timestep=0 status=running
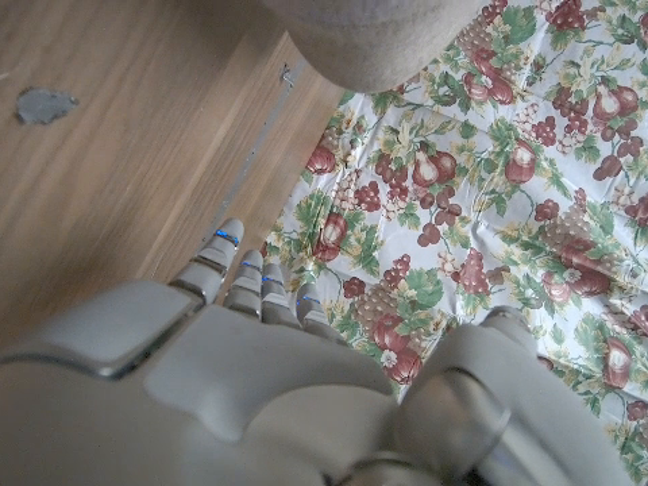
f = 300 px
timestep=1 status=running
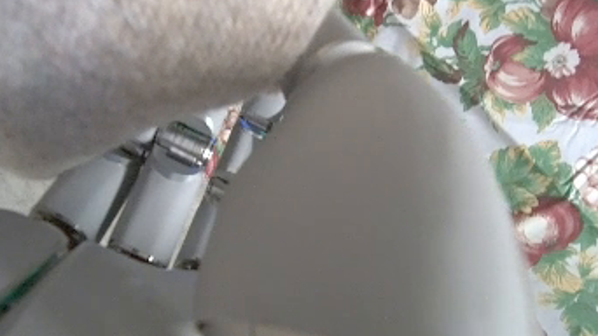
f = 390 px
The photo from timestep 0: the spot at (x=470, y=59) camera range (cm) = 63.3
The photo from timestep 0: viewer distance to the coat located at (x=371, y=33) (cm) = 13.8
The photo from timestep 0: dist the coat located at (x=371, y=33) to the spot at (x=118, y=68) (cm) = 12.4
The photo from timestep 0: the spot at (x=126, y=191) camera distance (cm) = 19.9
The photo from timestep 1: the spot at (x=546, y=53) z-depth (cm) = 44.5
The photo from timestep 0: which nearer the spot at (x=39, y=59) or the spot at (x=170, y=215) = spot at (x=39, y=59)
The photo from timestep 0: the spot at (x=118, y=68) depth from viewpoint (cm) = 15.4
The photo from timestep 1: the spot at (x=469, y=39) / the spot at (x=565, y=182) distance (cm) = 17.1
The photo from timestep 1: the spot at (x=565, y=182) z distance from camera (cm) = 44.1
